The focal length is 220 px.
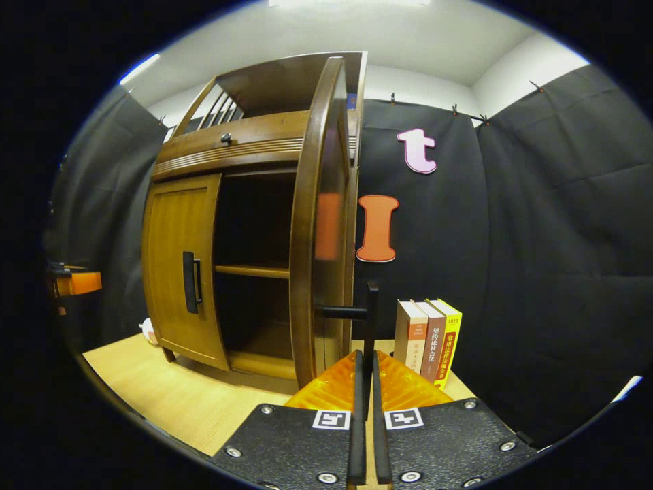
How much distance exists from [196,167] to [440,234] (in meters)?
1.03

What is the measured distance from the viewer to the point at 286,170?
436mm

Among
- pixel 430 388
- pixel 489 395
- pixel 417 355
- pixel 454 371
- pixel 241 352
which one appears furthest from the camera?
pixel 454 371

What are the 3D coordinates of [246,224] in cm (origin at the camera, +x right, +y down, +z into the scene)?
(-31.9, -9.0, 81.9)

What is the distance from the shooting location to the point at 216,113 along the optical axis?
2.140ft

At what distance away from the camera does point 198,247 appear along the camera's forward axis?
0.44 metres

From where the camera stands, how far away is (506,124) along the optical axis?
73.8cm

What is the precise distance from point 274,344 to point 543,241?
3.721 ft

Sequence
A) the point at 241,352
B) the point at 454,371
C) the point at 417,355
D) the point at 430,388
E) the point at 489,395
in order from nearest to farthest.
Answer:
the point at 430,388, the point at 417,355, the point at 241,352, the point at 489,395, the point at 454,371

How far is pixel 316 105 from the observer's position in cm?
18.9

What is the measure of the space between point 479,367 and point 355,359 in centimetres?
121.8

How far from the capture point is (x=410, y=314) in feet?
1.49

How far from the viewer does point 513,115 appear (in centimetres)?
65.7

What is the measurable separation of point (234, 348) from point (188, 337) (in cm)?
14.8

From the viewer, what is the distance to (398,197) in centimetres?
97.9

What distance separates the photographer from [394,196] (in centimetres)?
98.2

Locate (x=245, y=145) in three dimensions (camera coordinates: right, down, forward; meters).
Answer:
(-0.194, -0.255, 0.427)

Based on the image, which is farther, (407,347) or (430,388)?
(407,347)

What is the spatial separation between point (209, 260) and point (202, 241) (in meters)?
0.05

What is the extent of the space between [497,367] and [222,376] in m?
1.19

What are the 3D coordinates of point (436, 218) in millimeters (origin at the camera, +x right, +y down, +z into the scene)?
(530, -153, 953)

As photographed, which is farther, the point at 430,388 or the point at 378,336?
the point at 378,336

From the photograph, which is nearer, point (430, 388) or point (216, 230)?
point (430, 388)
